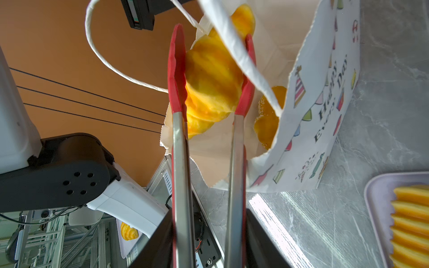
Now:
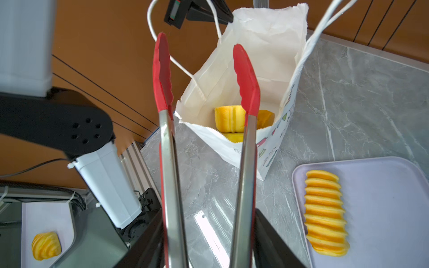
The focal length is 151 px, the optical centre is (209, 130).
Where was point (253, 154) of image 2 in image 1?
moved
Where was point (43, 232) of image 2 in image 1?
hidden
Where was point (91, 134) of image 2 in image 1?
[86, 184]
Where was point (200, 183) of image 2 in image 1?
hidden
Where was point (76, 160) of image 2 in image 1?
[87, 205]
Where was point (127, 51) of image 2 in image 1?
[138, 62]
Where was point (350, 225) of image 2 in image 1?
out of view
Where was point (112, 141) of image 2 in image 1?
[117, 178]
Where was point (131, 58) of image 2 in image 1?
[144, 67]
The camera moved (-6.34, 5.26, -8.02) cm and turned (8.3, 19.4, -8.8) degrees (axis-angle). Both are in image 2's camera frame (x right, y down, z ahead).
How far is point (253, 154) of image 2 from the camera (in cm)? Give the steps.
Match in image 1: it moved, so can't triangulate
Depth ≈ 8.8 cm
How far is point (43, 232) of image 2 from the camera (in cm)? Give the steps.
Match in image 1: hidden, so can't triangulate
Depth ≈ 58.7 cm
